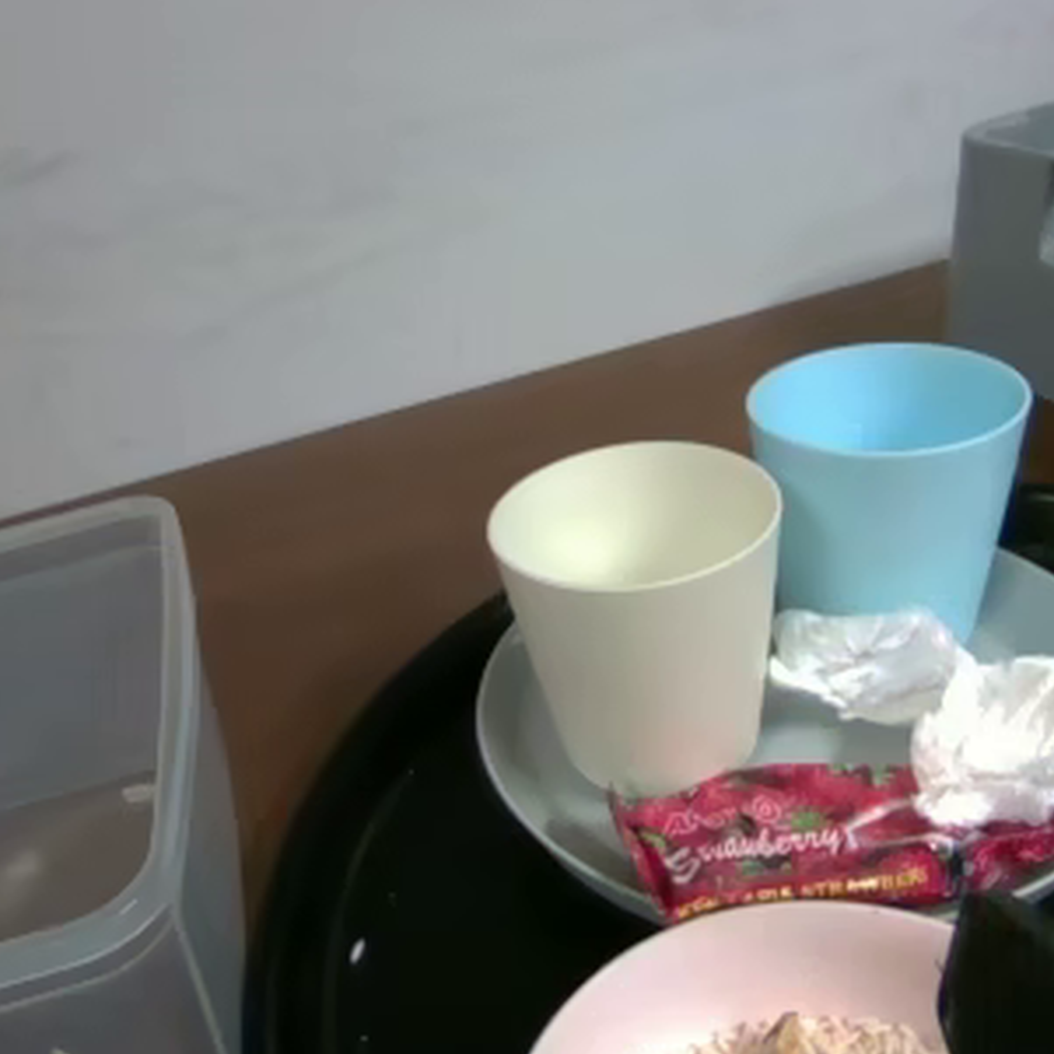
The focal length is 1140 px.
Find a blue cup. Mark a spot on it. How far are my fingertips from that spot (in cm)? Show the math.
Where the fingertips would meet: pixel (390, 957), depth: about 9.5 cm
Blue cup: pixel (884, 418), depth: about 35.6 cm
Ahead = object depth - fingertip depth = 35.6 - 9.5 = 26.1 cm
Right of the fingertips: about 15.3 cm
Down from the fingertips: about -7.7 cm
Total distance = sqrt(ahead^2 + right^2 + down^2) = sqrt(26.1^2 + 15.3^2 + (-7.7)^2) = 31.2 cm
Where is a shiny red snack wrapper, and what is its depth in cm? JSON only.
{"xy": [793, 831], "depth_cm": 28.9}
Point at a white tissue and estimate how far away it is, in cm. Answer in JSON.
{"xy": [1010, 730], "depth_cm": 30.3}
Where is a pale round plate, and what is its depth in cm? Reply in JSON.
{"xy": [1041, 618], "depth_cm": 34.8}
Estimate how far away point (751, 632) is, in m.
0.294
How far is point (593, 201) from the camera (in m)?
0.605
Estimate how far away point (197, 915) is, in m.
0.244
